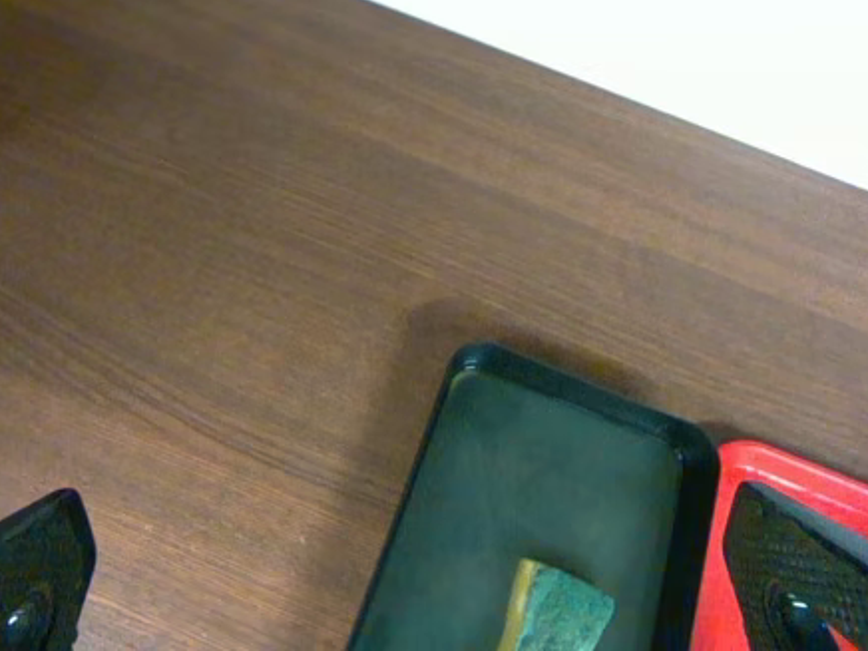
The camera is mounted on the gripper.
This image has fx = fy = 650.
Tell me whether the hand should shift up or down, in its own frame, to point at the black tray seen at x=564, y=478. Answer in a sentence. Shift down.
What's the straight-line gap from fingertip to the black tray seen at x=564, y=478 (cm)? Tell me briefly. Roughly 36.8 centimetres.
